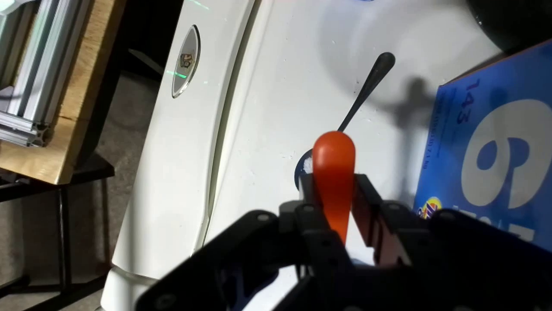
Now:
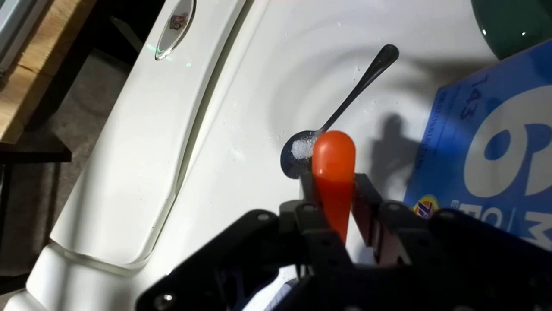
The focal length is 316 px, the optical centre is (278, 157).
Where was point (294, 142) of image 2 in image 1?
[305, 160]
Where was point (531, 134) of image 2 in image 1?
[513, 149]
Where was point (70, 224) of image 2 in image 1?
[127, 250]
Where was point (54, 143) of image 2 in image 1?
[97, 160]
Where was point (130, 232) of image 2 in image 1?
[176, 254]
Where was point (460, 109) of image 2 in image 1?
[456, 113]
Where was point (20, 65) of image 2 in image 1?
[60, 116]
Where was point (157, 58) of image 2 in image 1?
[174, 96]
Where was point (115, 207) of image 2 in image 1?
[161, 234]
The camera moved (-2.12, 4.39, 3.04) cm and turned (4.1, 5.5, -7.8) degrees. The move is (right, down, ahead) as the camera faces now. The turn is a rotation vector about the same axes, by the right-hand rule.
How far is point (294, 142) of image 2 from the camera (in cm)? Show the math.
Match in image 1: (305, 160)
Lens distortion: small
With the camera's turn undone = (305, 160) rotated by (-4.1, -5.5, 7.8) degrees = (273, 184)
Disparity in y = 184 - 142 = 42 px
Pixels from centre = 184 - 157 = 27 px
Depth = (focal length * move down - pixels from centre * move ahead) / disparity = (316 * 4.39 - 27 * 3.04) / 42 = (1387.24 - 82.08) / 42 = 1305.16 / 42 = 31.1 cm
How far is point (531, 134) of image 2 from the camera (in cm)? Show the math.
Match in image 1: (513, 149)
Lens distortion: small
With the camera's turn undone = (513, 149) rotated by (-4.1, -5.5, 7.8) degrees = (467, 200)
Disparity in y = 200 - 134 = 66 px
Pixels from centre = 200 - 157 = 43 px
Depth = (focal length * move down - pixels from centre * move ahead) / disparity = (316 * 4.39 - 43 * 3.04) / 66 = (1387.24 - 130.72) / 66 = 1256.52 / 66 = 19.0 cm
